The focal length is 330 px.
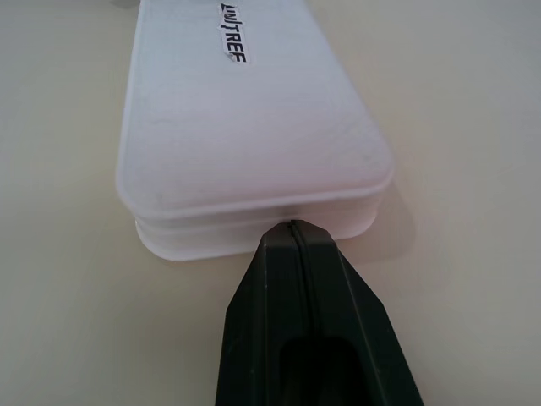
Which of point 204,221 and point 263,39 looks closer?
point 204,221

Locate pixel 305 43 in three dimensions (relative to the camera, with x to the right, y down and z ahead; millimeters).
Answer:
(16, -63, 131)

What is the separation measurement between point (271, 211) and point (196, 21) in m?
0.095

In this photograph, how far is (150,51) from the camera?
0.403ft

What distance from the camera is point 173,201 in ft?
0.271

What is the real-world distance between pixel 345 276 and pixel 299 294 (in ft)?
0.035

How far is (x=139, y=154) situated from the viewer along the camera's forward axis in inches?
3.60

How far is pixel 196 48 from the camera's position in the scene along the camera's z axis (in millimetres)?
123

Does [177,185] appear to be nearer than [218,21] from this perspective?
Yes

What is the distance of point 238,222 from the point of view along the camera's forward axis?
0.088 m

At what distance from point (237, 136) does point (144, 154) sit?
0.026 meters

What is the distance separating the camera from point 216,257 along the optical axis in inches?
4.14

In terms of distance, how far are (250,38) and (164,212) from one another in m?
0.084

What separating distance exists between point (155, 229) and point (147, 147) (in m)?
0.023

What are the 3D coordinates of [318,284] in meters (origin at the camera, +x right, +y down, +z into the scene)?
(0.010, 0.015, 0.063)

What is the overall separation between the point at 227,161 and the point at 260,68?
0.047 meters

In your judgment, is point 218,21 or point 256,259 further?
point 218,21

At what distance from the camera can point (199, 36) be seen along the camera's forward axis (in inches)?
5.04

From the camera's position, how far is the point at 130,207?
0.084m

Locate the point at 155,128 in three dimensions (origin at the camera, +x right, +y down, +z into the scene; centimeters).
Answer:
(-3.2, -2.2, 9.7)

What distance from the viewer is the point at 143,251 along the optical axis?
0.106 m
